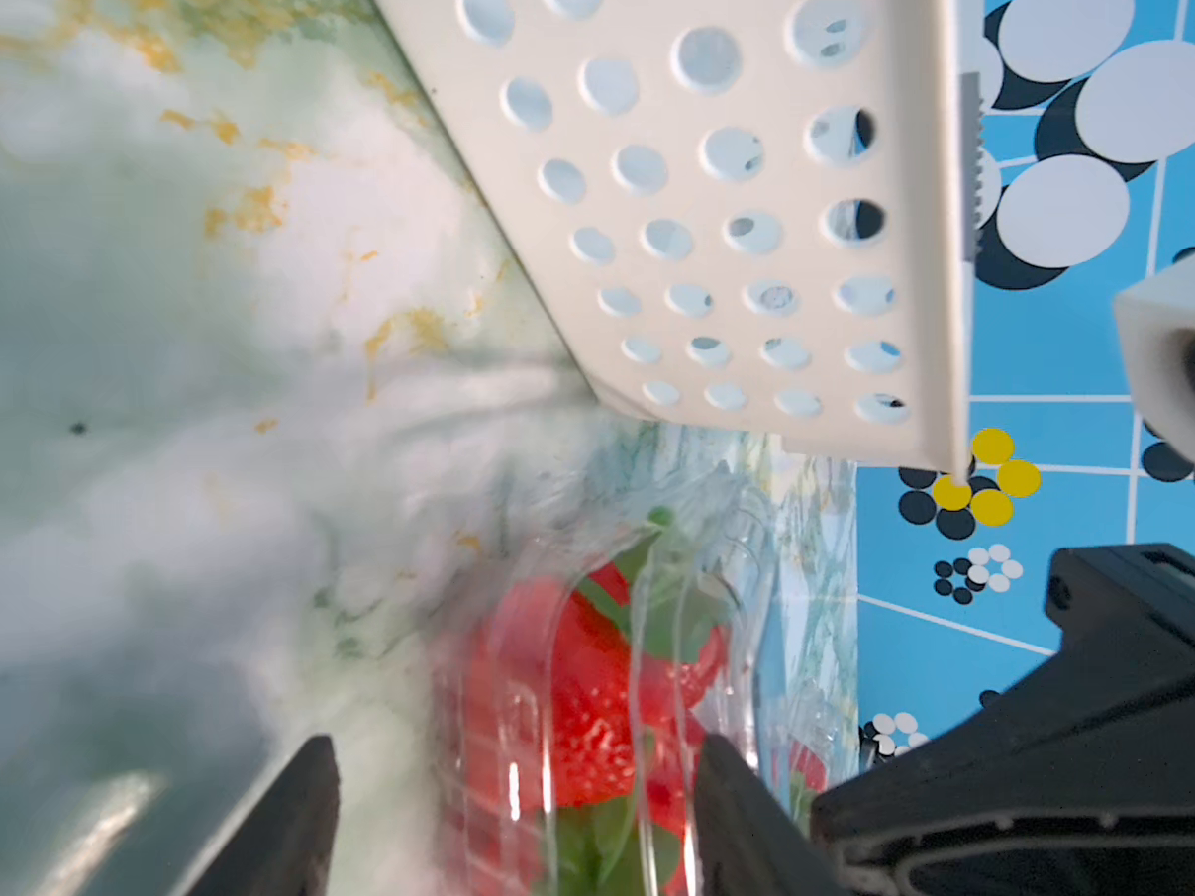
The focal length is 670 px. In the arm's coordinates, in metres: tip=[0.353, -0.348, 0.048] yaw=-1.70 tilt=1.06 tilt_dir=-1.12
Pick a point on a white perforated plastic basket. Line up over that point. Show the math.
White perforated plastic basket: pixel (660, 12)
Where the gripper would land: (349, 720)
Gap right in the image ≈ 0.008 m
Gap up in the image ≈ 0.101 m
Image right, in the arm's axes = (cos(yaw), sin(yaw)) = (cos(-1.70), sin(-1.70)) = (-0.129, -0.992)
Image up, in the arm's axes = (-sin(yaw), cos(yaw)) = (0.992, -0.129)
Move = gap right * image right + gap up * image up = 0.008 * (-0.129, -0.992) + 0.101 * (0.992, -0.129) = (0.099, -0.021) m
New position = tip + move = (0.353, -0.348) + (0.099, -0.021) = (0.452, -0.369) m
Distance to move = sqrt(0.099^2 + (-0.021)^2) = 0.101 m
Already lined up (within 0.02 m)? 0.101 >= 0.02, so no
